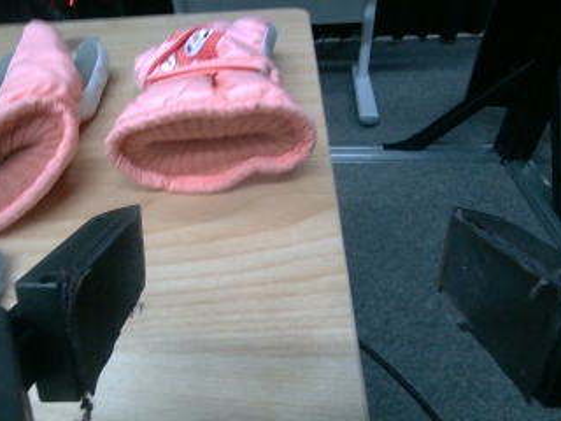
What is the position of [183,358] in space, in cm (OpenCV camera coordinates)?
(-3.5, 5.3, 13.3)

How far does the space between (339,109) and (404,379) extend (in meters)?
1.029

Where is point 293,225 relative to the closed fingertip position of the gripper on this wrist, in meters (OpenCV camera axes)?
(0.005, 0.001, 0.068)

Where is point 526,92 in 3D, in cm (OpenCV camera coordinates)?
(66.9, -32.3, 108.3)

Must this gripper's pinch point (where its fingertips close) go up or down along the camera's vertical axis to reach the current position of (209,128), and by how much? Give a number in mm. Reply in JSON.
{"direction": "up", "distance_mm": 44}

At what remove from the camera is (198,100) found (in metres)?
0.169

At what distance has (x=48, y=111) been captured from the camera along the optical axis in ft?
0.573

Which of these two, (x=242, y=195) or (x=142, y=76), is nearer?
(x=242, y=195)

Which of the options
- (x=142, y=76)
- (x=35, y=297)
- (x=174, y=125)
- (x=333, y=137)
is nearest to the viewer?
(x=35, y=297)

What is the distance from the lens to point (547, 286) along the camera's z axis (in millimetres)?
66

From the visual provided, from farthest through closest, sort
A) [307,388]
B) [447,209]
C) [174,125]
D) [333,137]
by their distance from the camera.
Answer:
[333,137], [447,209], [174,125], [307,388]

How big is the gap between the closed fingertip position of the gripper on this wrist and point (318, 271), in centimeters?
5.3

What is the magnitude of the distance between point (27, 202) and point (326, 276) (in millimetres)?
141

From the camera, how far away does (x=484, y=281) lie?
0.266 ft

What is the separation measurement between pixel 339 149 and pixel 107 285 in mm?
1241

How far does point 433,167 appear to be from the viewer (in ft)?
3.956

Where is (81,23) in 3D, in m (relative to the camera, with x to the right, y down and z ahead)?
(-0.244, -0.229, 0.447)

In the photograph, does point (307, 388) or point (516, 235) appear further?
point (307, 388)

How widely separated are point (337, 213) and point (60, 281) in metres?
0.141

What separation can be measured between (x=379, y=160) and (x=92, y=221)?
4.016ft

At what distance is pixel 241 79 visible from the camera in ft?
0.596

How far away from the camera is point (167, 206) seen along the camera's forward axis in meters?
0.191

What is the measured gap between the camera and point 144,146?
0.594 ft

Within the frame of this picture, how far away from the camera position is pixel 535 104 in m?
1.086

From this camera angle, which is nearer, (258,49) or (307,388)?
(307,388)

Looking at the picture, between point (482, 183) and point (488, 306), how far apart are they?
120.5cm

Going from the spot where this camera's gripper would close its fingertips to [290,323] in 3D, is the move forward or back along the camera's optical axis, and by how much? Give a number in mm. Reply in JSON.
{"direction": "forward", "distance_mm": 30}
